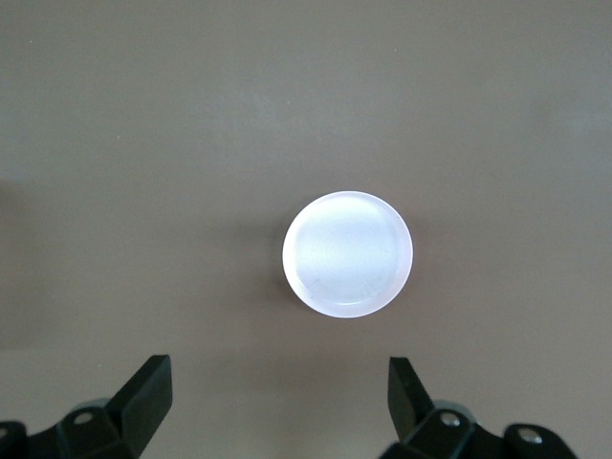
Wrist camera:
* **the white dish width, estimated:** 185 mm.
